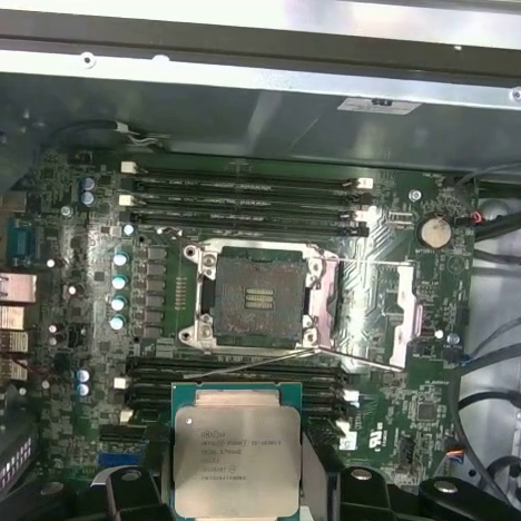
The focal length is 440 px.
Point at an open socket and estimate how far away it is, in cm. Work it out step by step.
Pixel: (256, 294)
Edge pixels: (196, 294), (333, 301)
Size in pixels = sqrt((333 - 196)**2 + (301 - 294)**2) = 137 px
True size ~ 9.1 cm
Depth = focal length * true size / size in pixels = 440 * 9.1 / 137 = 29.2 cm
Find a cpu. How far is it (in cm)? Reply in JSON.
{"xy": [237, 461], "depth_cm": 14.4}
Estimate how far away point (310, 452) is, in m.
0.133
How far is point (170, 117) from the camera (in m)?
0.221
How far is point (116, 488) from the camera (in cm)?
10.0
